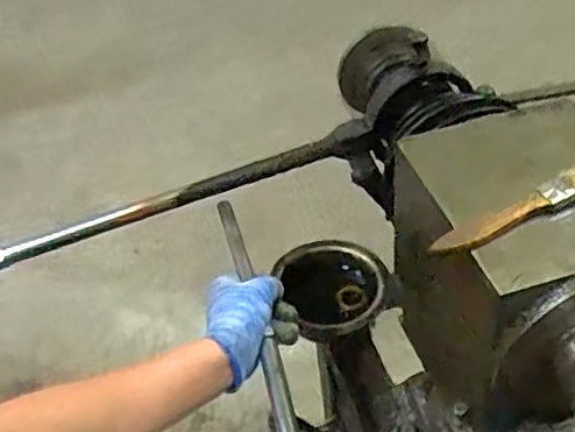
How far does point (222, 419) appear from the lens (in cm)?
148.5

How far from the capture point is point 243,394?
4.873ft

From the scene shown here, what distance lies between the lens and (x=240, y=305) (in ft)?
1.910

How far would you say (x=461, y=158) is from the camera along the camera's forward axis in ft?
1.823

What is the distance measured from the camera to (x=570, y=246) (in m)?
0.429

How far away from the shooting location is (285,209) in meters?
0.744

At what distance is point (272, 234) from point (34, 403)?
380mm

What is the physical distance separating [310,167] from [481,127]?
19.5cm

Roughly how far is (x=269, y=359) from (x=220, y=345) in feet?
0.160

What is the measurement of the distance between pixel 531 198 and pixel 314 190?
308 mm

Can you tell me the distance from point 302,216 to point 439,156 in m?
0.240

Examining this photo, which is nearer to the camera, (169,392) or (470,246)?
(470,246)

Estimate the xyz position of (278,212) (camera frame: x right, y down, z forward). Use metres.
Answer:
(-0.009, -0.004, 0.752)

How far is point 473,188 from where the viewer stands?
0.575 m

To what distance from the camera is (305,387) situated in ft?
5.451

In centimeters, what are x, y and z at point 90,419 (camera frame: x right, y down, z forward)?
(-13.3, 13.8, 46.0)

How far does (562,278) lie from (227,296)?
28.9 cm

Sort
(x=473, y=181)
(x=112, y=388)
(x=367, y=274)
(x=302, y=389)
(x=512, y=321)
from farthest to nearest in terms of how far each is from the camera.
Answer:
(x=302, y=389) > (x=367, y=274) > (x=473, y=181) > (x=112, y=388) > (x=512, y=321)

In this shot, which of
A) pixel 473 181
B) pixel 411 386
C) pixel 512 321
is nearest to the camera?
pixel 512 321

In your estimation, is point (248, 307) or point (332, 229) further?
point (332, 229)

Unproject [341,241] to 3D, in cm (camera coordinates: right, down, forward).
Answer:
(6.4, 3.0, 79.7)

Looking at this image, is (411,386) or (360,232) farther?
(360,232)

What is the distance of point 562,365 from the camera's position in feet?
1.410
